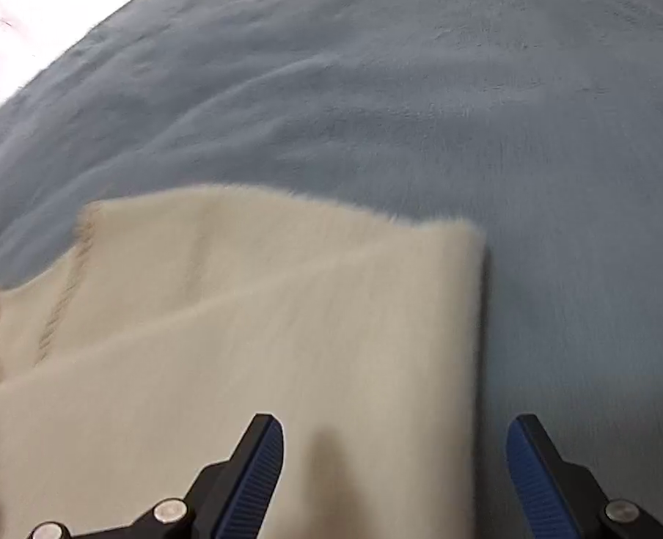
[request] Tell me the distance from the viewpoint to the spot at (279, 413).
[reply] About 6.6 inches
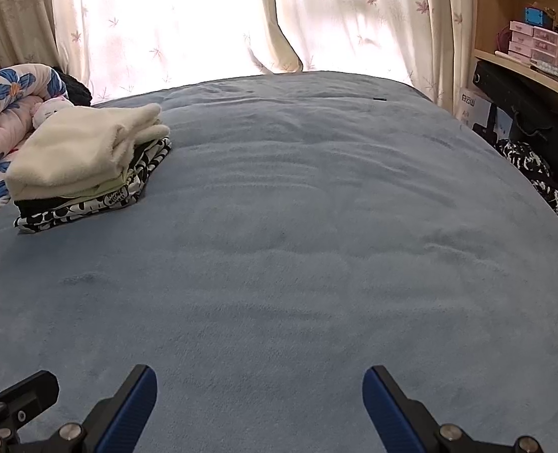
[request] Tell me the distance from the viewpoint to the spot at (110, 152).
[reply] About 15.9 inches
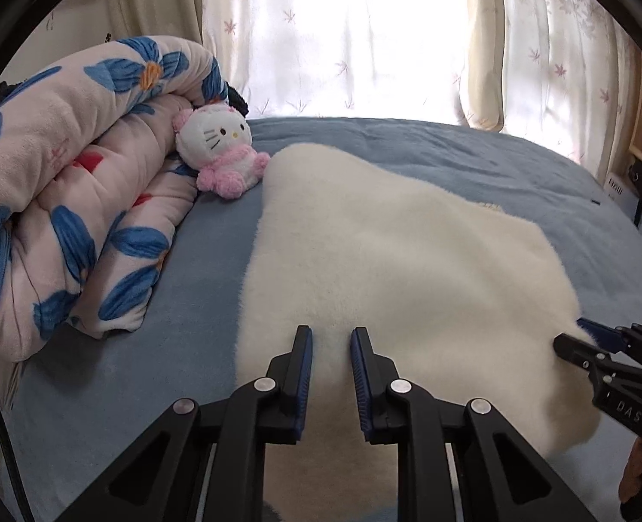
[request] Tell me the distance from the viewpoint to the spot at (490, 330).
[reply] About 5.8 inches
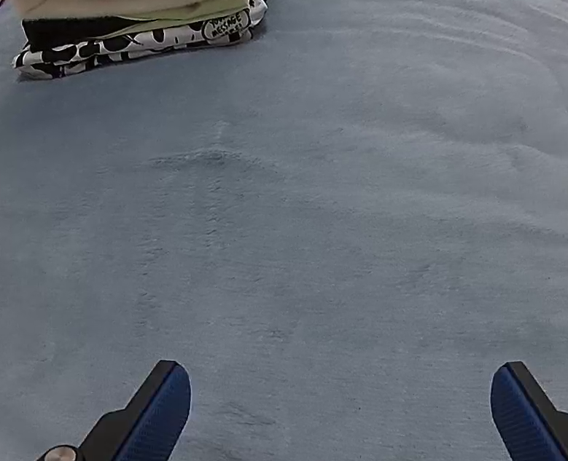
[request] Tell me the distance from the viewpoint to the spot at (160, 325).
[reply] About 10.0 inches
